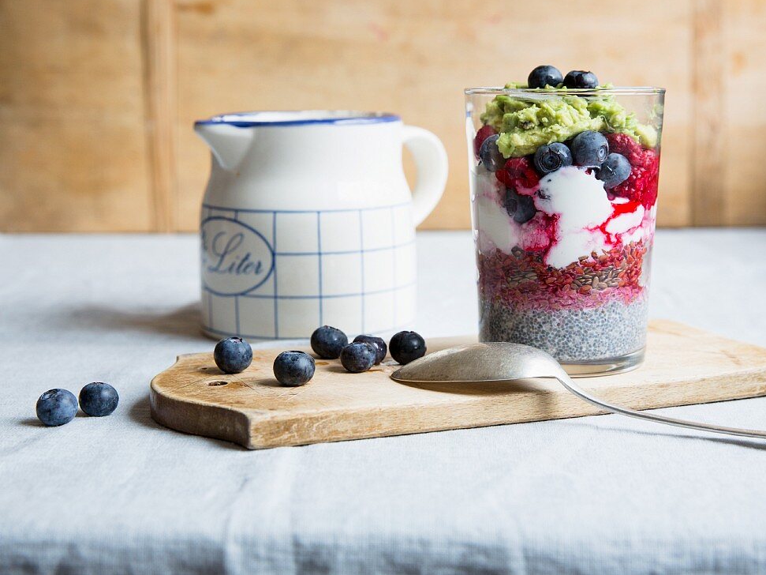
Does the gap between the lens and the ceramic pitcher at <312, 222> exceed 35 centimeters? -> yes
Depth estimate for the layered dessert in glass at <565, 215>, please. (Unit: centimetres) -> 58.4 centimeters
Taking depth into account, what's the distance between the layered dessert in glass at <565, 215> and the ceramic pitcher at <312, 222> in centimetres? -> 14.9 centimeters
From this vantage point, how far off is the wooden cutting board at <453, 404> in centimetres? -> 55.8 centimeters
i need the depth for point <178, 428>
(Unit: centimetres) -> 55.9 centimeters
